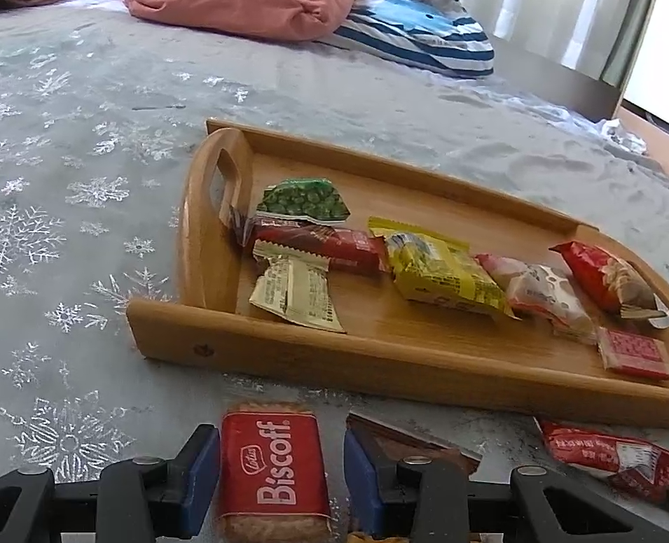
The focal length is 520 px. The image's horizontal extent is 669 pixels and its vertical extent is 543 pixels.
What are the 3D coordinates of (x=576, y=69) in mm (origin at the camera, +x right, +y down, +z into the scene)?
(892, -747, 1674)

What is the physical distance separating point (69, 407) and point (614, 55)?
6.756 feet

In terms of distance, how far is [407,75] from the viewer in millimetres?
1088

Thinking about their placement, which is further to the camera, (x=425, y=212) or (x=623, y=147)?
(x=623, y=147)

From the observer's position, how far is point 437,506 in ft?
0.268

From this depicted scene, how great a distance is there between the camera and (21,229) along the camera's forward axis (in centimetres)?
23.7

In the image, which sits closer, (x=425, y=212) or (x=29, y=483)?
(x=29, y=483)

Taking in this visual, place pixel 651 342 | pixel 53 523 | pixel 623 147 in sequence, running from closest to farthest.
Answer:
pixel 53 523, pixel 651 342, pixel 623 147

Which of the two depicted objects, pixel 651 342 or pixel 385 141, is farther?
pixel 385 141

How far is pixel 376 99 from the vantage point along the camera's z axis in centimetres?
76.2

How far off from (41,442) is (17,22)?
3.222 ft

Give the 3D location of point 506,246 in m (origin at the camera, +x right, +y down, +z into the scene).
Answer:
(0.133, -0.021, 0.391)

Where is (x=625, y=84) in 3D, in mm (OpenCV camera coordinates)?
(1027, -667, 1547)

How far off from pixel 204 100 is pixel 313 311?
0.364 m

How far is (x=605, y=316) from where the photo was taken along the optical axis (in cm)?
33.7

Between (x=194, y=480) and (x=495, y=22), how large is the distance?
6.008 ft

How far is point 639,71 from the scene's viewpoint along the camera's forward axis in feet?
4.835

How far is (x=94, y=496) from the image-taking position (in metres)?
0.085

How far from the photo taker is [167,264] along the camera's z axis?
251 mm

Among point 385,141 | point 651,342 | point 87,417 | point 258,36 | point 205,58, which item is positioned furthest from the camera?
point 258,36

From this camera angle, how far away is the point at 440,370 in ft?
0.694

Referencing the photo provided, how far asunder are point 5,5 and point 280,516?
1.304 meters

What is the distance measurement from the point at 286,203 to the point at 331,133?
252 mm
